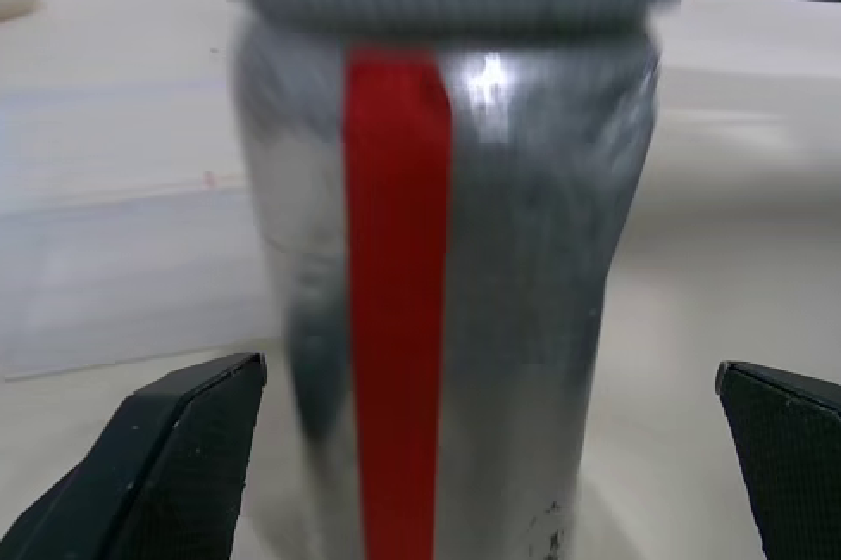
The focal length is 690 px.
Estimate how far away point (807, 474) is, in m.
0.078
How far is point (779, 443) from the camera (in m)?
0.085
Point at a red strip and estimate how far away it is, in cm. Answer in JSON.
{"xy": [398, 107], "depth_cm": 6.6}
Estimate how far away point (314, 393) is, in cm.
9.4
